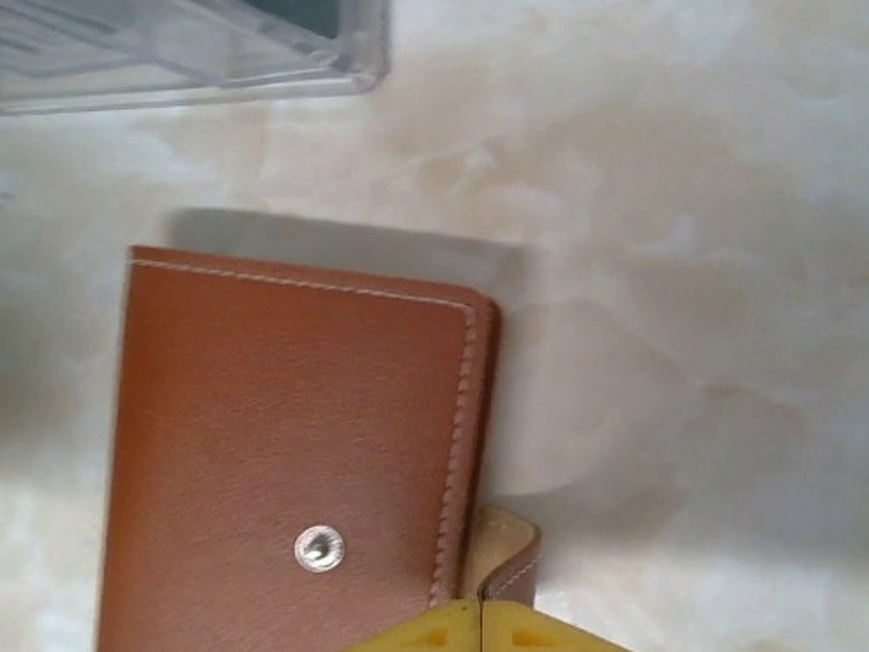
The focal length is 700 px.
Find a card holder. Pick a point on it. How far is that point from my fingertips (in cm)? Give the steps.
Where the fingertips would meet: at (483, 637), depth ~ 9.3 cm
Card holder: at (304, 407), depth ~ 12.9 cm
Ahead = object depth - fingertip depth = 12.9 - 9.3 = 3.6 cm
Right of the fingertips ~ -3.3 cm
Down from the fingertips ~ -2.9 cm
Total distance = sqrt(ahead**2 + right**2 + down**2) = sqrt(3.6**2 + (-3.3)**2 + (-2.9)**2) = 5.7 cm
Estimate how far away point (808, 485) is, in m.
0.129
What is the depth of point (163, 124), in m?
0.150
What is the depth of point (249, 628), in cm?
13.5
